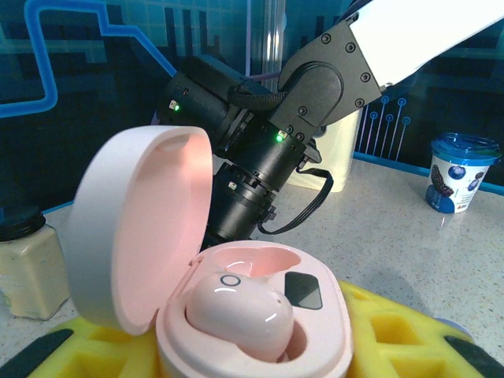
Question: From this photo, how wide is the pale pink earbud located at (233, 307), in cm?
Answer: Looks like 1.3 centimeters.

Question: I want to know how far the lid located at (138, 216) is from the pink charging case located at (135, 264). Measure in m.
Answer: 0.010 meters or so.

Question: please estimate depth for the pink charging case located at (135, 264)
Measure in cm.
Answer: Roughly 6.5 centimeters.

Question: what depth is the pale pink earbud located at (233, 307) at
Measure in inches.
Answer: That's 2.3 inches.

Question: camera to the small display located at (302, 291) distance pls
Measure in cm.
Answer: Roughly 7.3 centimeters.

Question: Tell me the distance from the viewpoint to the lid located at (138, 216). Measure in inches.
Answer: 2.7 inches from the camera.

